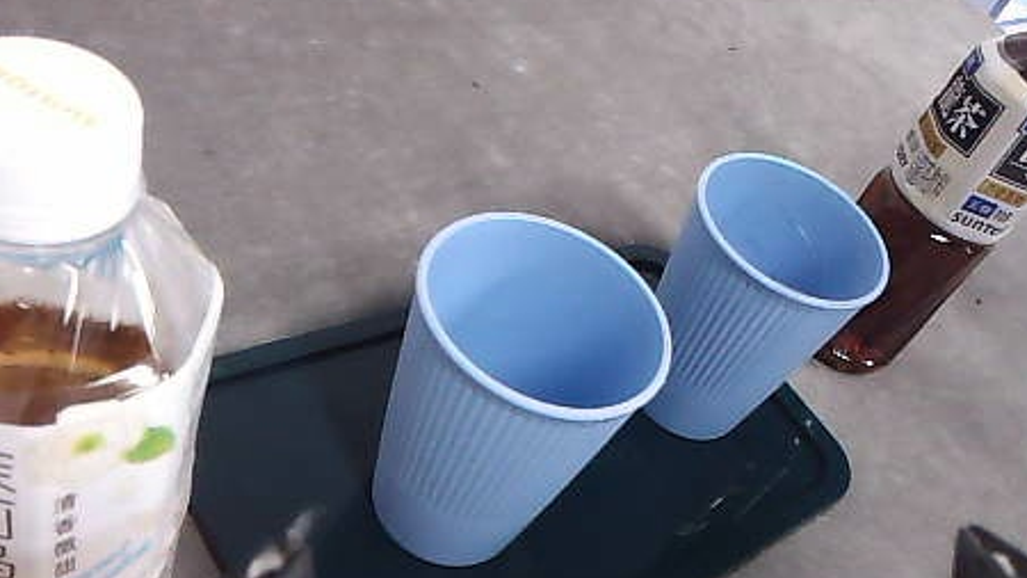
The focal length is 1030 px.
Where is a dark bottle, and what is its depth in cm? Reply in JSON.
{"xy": [1016, 113], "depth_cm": 43.3}
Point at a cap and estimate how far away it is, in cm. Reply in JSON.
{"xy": [28, 119], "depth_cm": 15.4}
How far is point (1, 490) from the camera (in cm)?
17.9
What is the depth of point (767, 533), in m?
0.440
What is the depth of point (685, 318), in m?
0.413
